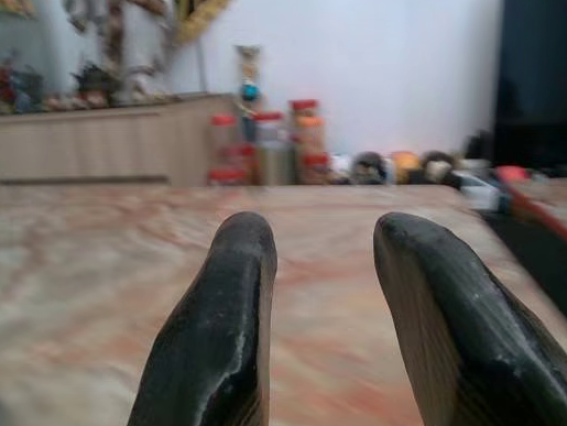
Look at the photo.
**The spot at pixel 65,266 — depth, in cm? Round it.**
Approximately 52 cm.

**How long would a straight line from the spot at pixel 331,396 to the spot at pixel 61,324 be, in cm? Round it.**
Estimated: 26 cm.

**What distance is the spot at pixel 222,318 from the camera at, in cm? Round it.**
Its depth is about 6 cm.

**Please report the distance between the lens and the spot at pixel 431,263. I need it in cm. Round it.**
About 7 cm.

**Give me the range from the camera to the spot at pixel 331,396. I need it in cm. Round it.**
It's about 28 cm away.

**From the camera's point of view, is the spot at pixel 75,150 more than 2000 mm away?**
No

